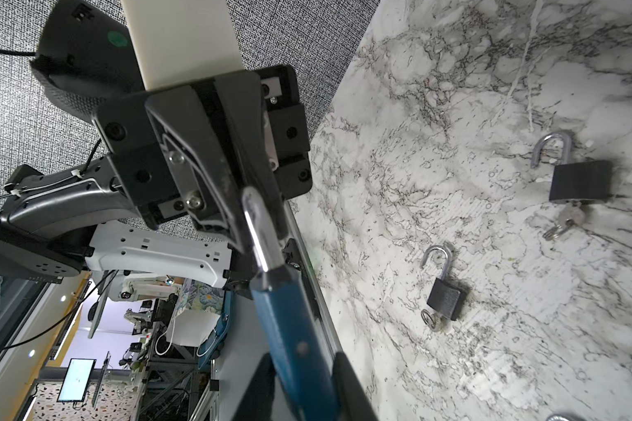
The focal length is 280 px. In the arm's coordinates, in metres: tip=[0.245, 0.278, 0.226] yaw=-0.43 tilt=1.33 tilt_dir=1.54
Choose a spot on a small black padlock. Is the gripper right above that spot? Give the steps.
Small black padlock: pixel (445, 300)
Going straight down, the gripper lands at: (566, 395)
Error right in the picture ≈ -0.057 m
Error up in the picture ≈ 0.077 m
Picture right, in the arm's axes = (cos(yaw), sin(yaw)) = (cos(-0.43), sin(-0.43)) = (0.909, -0.417)
Picture up, in the arm's axes = (-sin(yaw), cos(yaw)) = (0.417, 0.909)
Move = error right · picture right + error up · picture up = -0.057 · (0.909, -0.417) + 0.077 · (0.417, 0.909) = (-0.020, 0.094) m
Goal = tip + move = (0.245, 0.278) + (-0.020, 0.094) = (0.225, 0.372) m
Distance to move = √((-0.020)² + 0.094²) = 0.096 m
Lined up (within 0.02 m)? 0.096 ≥ 0.02, so no
